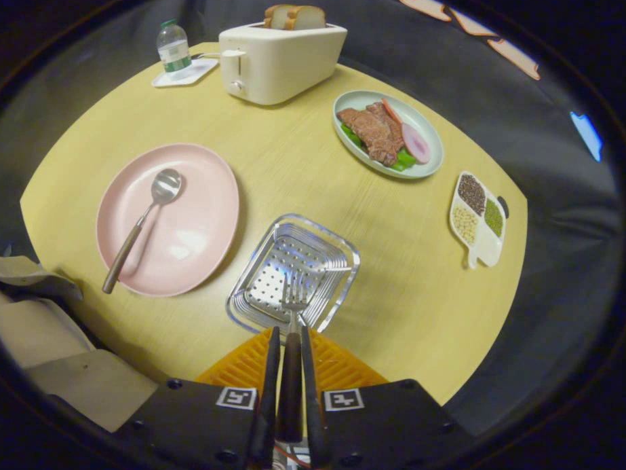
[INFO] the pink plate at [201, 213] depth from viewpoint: 25.5 cm
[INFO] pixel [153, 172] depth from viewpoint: 24.6 cm
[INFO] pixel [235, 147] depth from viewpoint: 29.0 cm
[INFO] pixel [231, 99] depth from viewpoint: 30.4 cm
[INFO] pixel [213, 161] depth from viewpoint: 25.0 cm
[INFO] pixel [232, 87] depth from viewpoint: 26.0 cm
